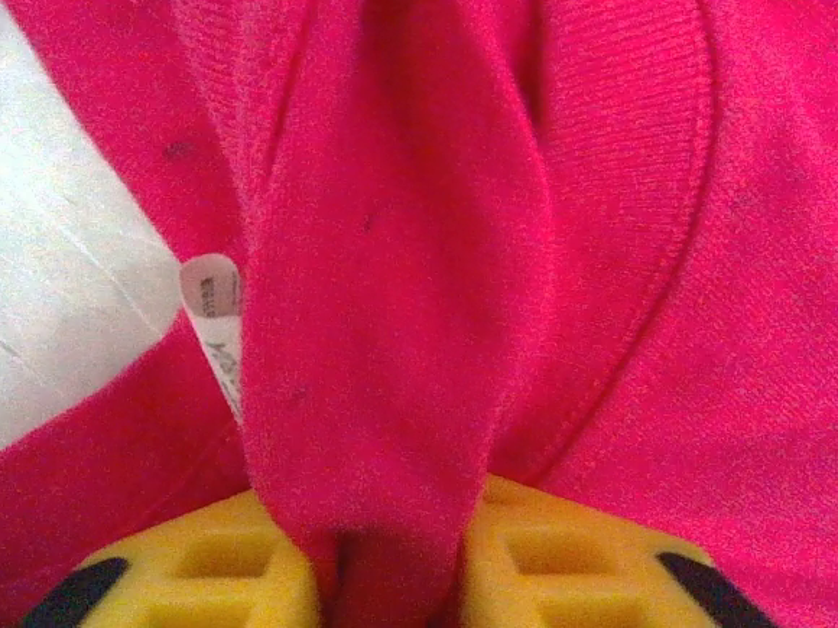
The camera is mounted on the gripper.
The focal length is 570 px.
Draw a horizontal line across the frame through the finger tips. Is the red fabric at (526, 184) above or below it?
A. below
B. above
B
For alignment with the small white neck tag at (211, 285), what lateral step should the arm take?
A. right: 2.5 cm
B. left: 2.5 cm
B
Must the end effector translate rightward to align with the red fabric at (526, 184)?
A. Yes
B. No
A
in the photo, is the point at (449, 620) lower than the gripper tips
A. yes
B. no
A
